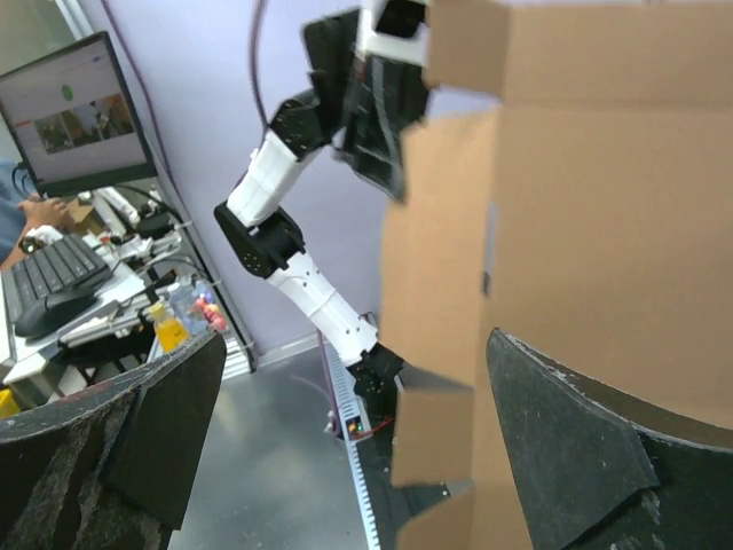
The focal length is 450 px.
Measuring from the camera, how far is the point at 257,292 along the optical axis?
993 millimetres

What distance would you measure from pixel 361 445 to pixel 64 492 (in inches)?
28.83

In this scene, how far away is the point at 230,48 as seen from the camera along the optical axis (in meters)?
0.768

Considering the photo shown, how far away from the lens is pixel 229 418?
90.0cm

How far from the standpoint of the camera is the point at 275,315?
1.029 metres

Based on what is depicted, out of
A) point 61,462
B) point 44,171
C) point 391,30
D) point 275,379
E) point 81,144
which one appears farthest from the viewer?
point 275,379

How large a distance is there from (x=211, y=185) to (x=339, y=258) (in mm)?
309

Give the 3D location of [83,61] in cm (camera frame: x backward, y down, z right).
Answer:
(-66.7, -32.7, -42.7)

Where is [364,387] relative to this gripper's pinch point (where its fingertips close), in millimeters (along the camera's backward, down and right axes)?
(-600, 161, 1)

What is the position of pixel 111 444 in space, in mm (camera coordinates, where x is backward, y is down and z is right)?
(-82, 30, -47)

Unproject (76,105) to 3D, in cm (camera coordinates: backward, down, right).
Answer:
(-70.6, -27.5, -46.2)

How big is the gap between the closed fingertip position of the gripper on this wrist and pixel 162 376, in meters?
0.063

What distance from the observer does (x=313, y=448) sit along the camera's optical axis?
2.559 feet

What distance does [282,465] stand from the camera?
30.20 inches

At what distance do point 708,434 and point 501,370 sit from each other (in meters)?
0.067

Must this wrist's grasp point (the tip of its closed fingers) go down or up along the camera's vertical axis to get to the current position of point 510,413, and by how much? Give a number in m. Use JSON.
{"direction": "down", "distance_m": 0.018}

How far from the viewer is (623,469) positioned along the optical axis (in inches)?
2.89

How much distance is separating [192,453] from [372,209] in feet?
2.858

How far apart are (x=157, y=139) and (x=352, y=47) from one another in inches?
20.83

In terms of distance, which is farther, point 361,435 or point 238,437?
point 238,437

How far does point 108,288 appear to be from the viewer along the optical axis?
64.1cm

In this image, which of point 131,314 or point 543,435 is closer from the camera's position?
point 543,435

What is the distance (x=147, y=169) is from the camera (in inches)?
27.09

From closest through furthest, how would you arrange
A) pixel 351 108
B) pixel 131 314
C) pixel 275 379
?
pixel 351 108 → pixel 275 379 → pixel 131 314

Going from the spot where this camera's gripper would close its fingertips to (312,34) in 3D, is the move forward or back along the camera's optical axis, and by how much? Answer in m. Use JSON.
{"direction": "forward", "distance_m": 0.296}

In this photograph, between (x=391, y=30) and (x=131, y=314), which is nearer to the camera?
(x=391, y=30)

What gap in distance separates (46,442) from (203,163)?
2.820 feet
